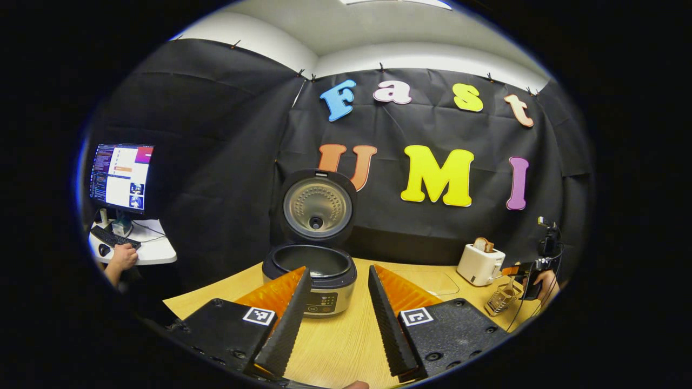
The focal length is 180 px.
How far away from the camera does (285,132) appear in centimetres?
98.4

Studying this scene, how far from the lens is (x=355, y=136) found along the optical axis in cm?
87.0

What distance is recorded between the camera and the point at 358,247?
80.7cm

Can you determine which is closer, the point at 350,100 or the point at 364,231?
the point at 364,231

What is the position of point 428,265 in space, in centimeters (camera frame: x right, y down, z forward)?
(41.2, 38.5, 70.9)

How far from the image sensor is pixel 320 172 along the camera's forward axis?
1.425 feet

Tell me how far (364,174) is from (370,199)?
0.143m

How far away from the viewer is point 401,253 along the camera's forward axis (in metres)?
0.743

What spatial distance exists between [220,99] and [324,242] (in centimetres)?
98.1

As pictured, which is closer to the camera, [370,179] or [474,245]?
[474,245]

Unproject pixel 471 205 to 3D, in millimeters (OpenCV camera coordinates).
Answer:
(553, 44, 601)

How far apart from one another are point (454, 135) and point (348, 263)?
76.0cm

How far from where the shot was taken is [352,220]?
19.24 inches

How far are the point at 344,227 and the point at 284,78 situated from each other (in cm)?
121.4

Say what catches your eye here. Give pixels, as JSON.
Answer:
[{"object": "open cooker", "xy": [313, 276]}, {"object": "lit monitor", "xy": [120, 177]}, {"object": "keyboard", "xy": [111, 236]}, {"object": "bench", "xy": [346, 346]}, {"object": "small white desk", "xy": [152, 253]}]

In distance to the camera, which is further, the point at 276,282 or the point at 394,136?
the point at 394,136

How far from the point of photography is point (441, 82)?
65.2cm

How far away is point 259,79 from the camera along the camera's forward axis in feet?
2.416
